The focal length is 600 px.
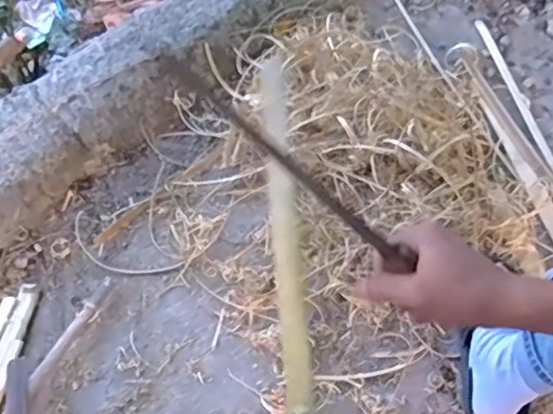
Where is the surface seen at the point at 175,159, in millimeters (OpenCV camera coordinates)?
(-193, -87, 1144)

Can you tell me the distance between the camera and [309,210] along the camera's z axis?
103.6 cm

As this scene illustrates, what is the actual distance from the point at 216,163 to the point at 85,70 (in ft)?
1.04

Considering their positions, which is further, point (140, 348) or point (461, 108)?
point (461, 108)

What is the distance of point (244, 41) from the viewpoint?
1239 mm

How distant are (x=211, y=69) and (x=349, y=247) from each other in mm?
481

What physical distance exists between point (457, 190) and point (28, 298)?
0.73 m

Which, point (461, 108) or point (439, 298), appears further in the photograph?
point (461, 108)

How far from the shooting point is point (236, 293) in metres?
0.96

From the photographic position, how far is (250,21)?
49.63 inches

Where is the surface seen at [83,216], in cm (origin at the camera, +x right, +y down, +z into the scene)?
(-34.8, 1.9, 107.7)

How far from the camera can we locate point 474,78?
1.16m

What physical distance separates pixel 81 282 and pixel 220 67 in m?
0.50

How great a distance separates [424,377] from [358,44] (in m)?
0.60

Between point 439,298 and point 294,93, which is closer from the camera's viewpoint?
point 439,298

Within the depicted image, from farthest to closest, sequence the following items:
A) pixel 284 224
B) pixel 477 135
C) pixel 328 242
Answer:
pixel 477 135, pixel 328 242, pixel 284 224

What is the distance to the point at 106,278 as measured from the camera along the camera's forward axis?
1011mm

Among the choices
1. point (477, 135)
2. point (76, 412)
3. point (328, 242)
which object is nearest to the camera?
point (76, 412)

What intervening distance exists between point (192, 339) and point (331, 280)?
0.24 metres

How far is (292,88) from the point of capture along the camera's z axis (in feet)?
3.62

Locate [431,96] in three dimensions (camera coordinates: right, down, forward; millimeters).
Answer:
(272, -191, 1063)

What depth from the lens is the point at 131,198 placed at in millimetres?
1098

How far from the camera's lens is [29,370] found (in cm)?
90.7
